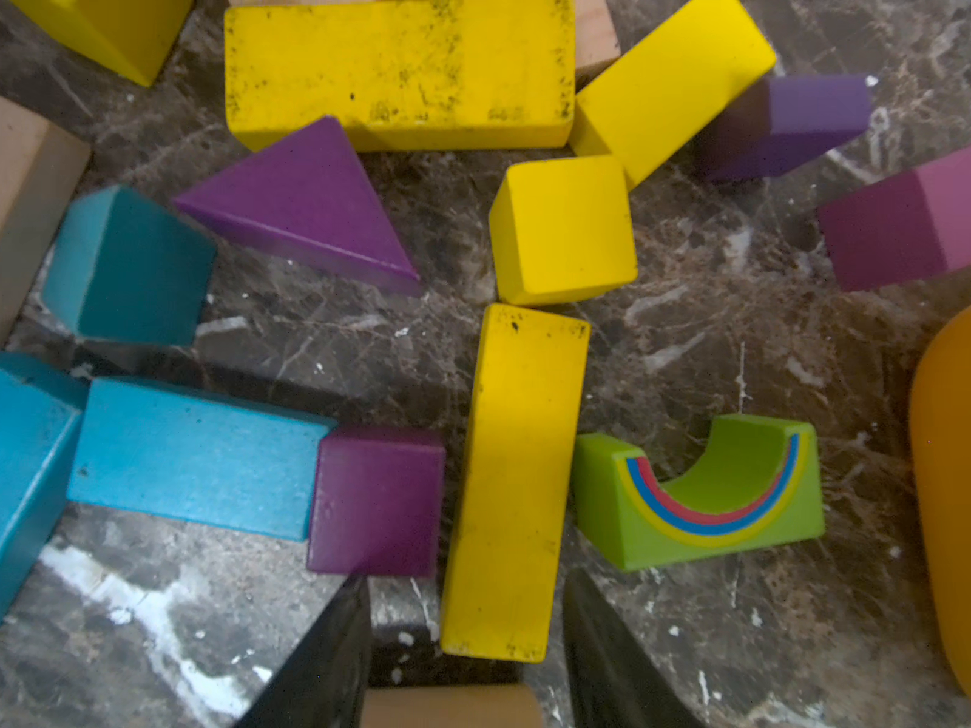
gripper lateral delta to the small yellow cube at (x=559, y=221) (centimetres)	right 2.2
the purple cube at (x=380, y=466) lateral position vs fingertips (centimetres)	left 2.0
lateral gap to the slim yellow bar at (x=534, y=347) (centimetres)	right 1.8
the purple cube at (x=380, y=466) up/down offset (gripper frame) (centimetres)	up 2.5
EE-frame vertical error the small yellow cube at (x=559, y=221) (centimetres)	up 7.2
